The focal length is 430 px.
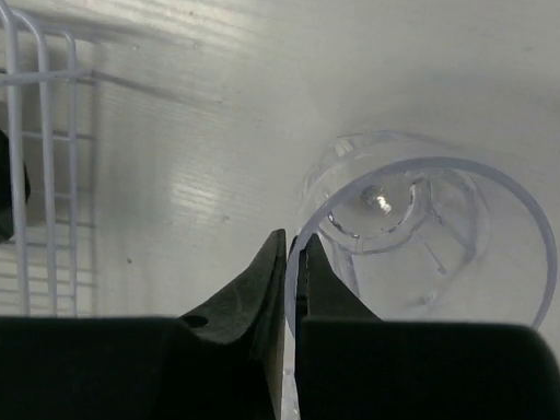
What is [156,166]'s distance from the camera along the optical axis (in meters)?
0.24

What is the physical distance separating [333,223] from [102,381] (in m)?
0.22

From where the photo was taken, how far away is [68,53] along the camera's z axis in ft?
0.73

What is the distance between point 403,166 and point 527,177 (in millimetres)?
76

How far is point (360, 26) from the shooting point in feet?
0.70

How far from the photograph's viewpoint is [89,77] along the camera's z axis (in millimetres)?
227

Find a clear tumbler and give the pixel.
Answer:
(444, 213)

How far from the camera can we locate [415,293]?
0.26 metres

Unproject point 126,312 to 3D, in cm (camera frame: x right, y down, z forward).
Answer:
(-9.4, 6.3, 27.4)

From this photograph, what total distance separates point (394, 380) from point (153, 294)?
25.6 cm

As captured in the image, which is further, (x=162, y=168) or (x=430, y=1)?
(x=162, y=168)

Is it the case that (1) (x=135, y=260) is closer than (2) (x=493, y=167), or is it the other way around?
(2) (x=493, y=167)

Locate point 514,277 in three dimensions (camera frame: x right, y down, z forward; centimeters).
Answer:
(14.5, 4.2, 25.7)

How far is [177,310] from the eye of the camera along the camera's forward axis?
0.27m

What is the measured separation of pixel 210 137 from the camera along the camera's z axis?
23.6 cm

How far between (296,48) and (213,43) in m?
0.04

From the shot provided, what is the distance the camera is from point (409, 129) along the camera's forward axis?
0.23m

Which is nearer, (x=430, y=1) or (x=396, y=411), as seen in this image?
(x=396, y=411)
